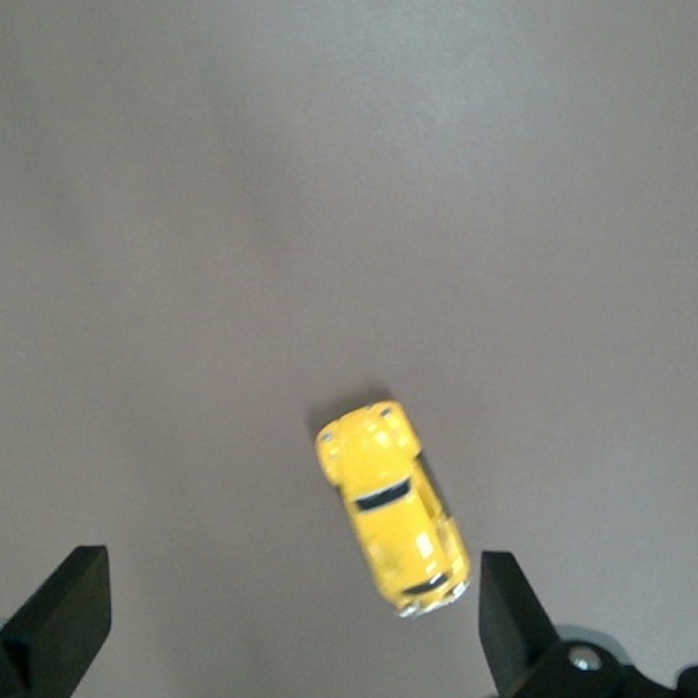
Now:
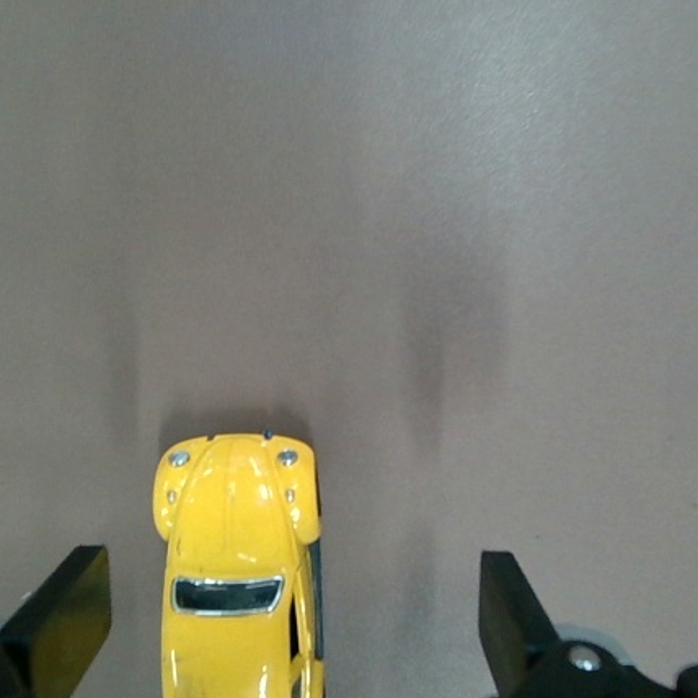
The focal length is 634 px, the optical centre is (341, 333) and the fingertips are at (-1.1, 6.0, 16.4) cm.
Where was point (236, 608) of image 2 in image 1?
[390, 501]
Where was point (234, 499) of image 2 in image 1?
[366, 447]
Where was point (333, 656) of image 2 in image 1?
[458, 511]
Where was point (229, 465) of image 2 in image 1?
[356, 430]
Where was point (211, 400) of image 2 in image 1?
[327, 397]
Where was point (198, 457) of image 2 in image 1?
[337, 432]
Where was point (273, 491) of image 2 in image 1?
[385, 434]
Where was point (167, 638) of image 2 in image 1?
[361, 531]
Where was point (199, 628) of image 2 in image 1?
[376, 517]
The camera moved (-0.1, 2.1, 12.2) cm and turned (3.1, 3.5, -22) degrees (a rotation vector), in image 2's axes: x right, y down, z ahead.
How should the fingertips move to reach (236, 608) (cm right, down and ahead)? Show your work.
Match in image 1: (390, 501)
Lens distortion: small
With the camera's turn undone = (390, 501) rotated by (-3.1, -3.5, 22) degrees = (278, 536)
Shift in y = 536 - 608 = -72 px
Pixels from centre = 536 - 333 = 203 px
Depth = (focal length · move down - pixels from centre · move ahead) / shift = (634 · 2.1 - 203 · 12.2) / (-72) = (1331.4 - 2476.6) / (-72) = -1145.2 / (-72) = 15.9 cm
Right of the camera = (x - centre x) · depth / focal length = (236 - 341) · 15.9 / 634 = -2.6 cm
Down from the camera = (y - centre y) · depth / focal length = (608 - 333) · 15.9 / 634 = 6.9 cm
Offset = (right, down, depth) - fingertips = (-2.6, 6.9, 15.9) - (-1.1, 6.0, 16.4) = (-1.5, 0.9, -0.5) cm
Between the fingers? yes
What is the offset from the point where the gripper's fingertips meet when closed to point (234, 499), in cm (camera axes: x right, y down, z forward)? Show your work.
Match in image 1: (366, 447)
Lens distortion: small
With the camera's turn undone = (366, 447) rotated by (-3.1, -3.5, 22) degrees = (277, 476)
Shift in x = 277 - 234 = 43 px
Pixels from centre = 277 - 341 = -64 px
Depth = (focal length · move right - pixels from centre · move ahead) / shift = (634 · (-0.1) - (-64) · 12.2) / 43 = (-63.4 - (-780.8)) / 43 = 717.4 / 43 = 16.7 cm
Right of the camera = (x - centre x) · depth / focal length = (234 - 341) · 16.7 / 634 = -2.8 cm
Down from the camera = (y - centre y) · depth / focal length = (499 - 333) · 16.7 / 634 = 4.4 cm
Offset = (right, down, depth) - fingertips = (-2.8, 4.4, 16.7) - (-1.1, 6.0, 16.4) = (-1.7, -1.6, 0.3) cm
Between the fingers? maybe
